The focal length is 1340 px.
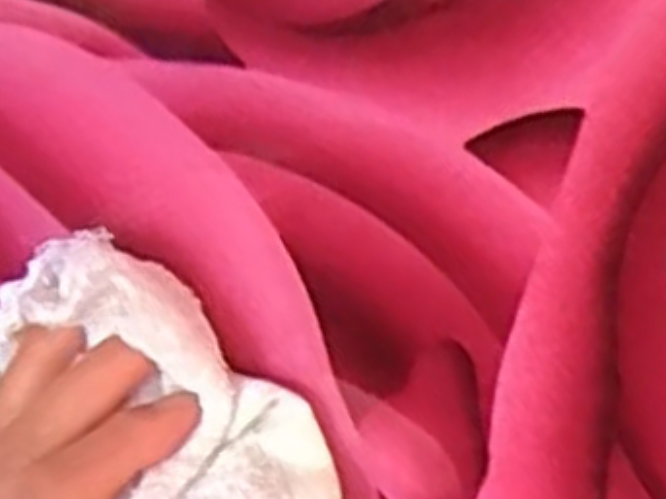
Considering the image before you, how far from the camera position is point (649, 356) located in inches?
12.63

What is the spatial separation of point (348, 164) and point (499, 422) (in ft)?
0.261

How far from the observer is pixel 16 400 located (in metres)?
0.376

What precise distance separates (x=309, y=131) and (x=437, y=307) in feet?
0.182

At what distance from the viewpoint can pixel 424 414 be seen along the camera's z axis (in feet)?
1.198

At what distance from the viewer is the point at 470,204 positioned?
0.324m

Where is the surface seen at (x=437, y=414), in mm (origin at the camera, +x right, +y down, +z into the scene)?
(29, 45, 365)

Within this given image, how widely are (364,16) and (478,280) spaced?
0.071m

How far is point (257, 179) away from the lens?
34.5cm

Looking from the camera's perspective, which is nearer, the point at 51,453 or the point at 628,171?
the point at 628,171

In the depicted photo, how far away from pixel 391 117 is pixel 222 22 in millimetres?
50

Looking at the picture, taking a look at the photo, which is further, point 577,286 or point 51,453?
point 51,453

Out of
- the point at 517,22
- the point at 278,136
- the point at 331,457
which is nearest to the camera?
the point at 517,22

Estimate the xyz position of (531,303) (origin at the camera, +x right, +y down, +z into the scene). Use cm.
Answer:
(4.9, 1.3, 32.9)

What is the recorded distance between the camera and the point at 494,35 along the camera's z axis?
0.990 feet

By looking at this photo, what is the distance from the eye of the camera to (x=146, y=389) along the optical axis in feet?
1.217

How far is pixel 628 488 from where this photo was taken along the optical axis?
343mm

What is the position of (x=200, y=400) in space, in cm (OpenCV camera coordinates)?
(-3.6, 4.1, 36.6)

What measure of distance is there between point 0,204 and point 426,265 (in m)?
0.159

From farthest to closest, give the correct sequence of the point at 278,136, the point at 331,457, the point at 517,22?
the point at 331,457 > the point at 278,136 > the point at 517,22

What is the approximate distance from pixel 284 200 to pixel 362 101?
0.037 meters

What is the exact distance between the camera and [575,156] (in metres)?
0.306
